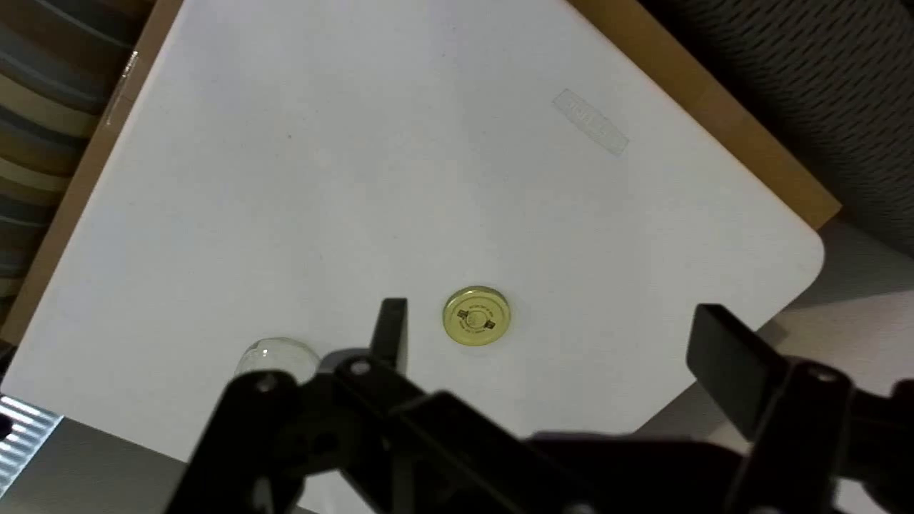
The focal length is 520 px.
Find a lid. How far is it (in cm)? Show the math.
Pixel: (475, 315)
Endpoints: (443, 316), (510, 316)
Size in pixels = 510 - 443 = 67 px
True size ≈ 6.8 cm
Distance from the camera = focal length * true size / size in pixels = 520 * 6.8 / 67 = 52.8 cm
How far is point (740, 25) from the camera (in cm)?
47.4
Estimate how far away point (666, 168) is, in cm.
46.5
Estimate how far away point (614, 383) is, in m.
0.587
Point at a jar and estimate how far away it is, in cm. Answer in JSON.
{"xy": [279, 354], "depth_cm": 51.5}
